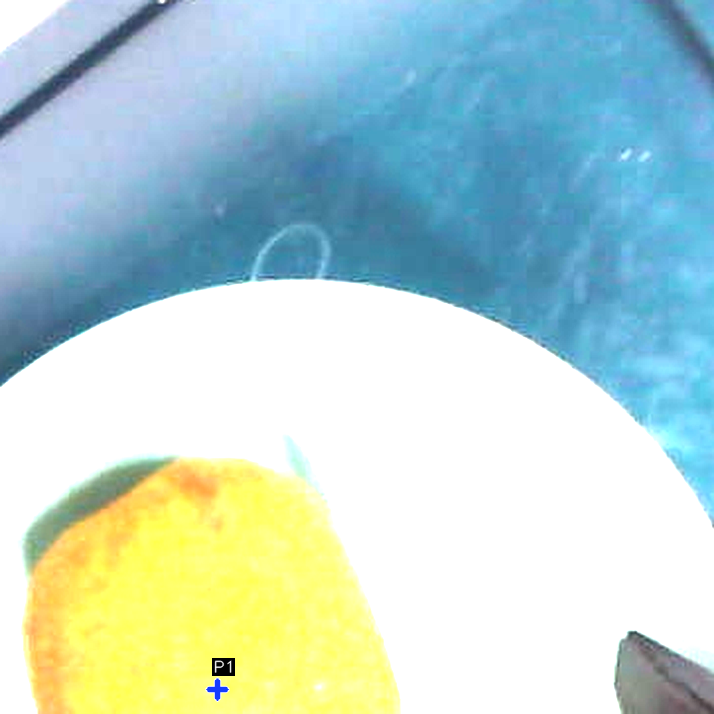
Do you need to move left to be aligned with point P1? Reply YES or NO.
YES
